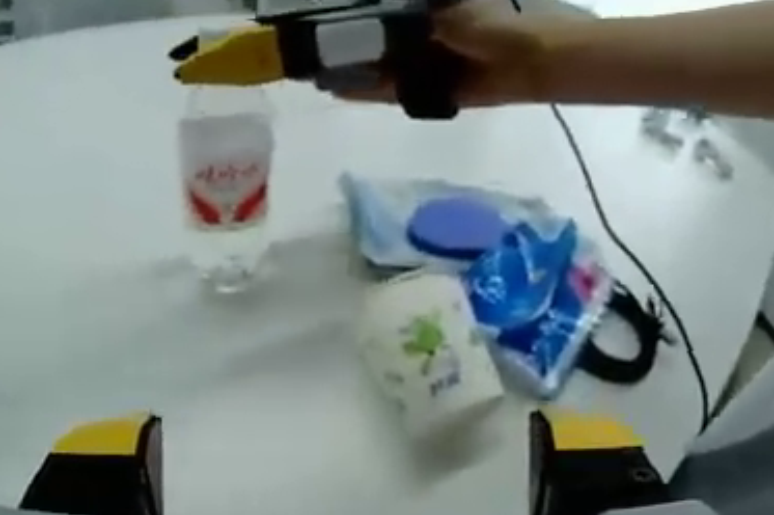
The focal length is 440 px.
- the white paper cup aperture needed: 6.3cm
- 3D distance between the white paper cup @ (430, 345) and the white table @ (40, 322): 25.1cm
